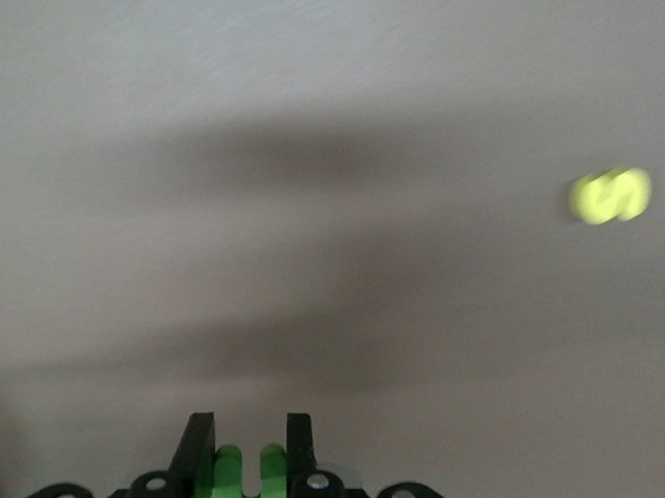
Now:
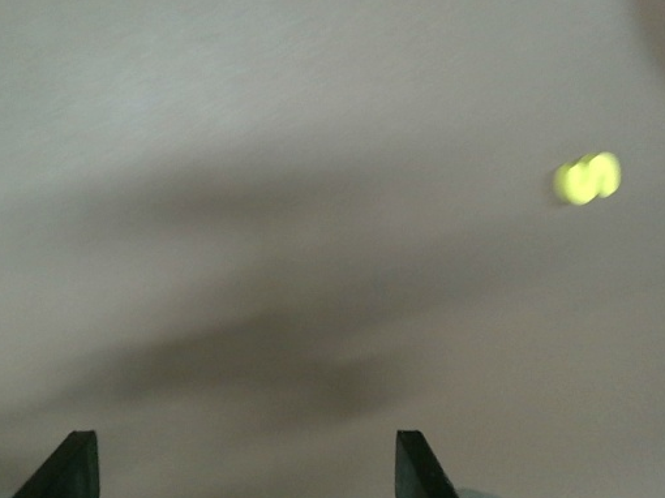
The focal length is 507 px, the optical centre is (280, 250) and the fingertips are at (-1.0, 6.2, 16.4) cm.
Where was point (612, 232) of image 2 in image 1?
[626, 260]
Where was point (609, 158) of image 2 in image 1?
[640, 176]
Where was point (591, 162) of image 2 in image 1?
[618, 178]
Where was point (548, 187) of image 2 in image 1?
[562, 198]
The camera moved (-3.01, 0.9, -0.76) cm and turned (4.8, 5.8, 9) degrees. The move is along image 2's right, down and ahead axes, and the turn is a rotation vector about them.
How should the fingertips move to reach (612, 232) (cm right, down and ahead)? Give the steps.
Match in image 1: (626, 260)
Lens distortion: small
Without the rotation = (626, 260) rotated by (-4.8, -5.8, -9) degrees = (557, 253)
Disparity in x = 557 - 612 = -55 px
Pixels from centre = 557 - 280 = 277 px
Depth = (focal length * move right - pixels from centre * move ahead) / disparity = (507 * (-3.01) - 277 * (-0.76)) / (-55) = (-1526.07 - (-210.52)) / (-55) = -1315.55 / (-55) = 23.9 cm
Right of the camera ≈ 15.8 cm
Down from the camera ≈ -0.9 cm
Offset = (right, down, depth) - fingertips = (15.8, -0.9, 23.9) - (-1.0, 6.2, 16.4) = (16.8, -7.1, 7.5) cm
Between the fingers? no
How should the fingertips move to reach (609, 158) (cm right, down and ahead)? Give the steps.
Match in image 1: (640, 176)
Lens distortion: small
Without the rotation = (640, 176) rotated by (-4.8, -5.8, -9) degrees = (553, 175)
Disparity in x = 553 - 609 = -56 px
Pixels from centre = 553 - 280 = 273 px
Depth = (focal length * move right - pixels from centre * move ahead) / disparity = (507 * (-3.01) - 273 * (-0.76)) / (-56) = (-1526.07 - (-207.48)) / (-56) = -1318.59 / (-56) = 23.5 cm
Right of the camera ≈ 15.4 cm
Down from the camera ≈ -4.4 cm
Offset = (right, down, depth) - fingertips = (15.4, -4.4, 23.5) - (-1.0, 6.2, 16.4) = (16.4, -10.6, 7.1) cm
Between the fingers? no
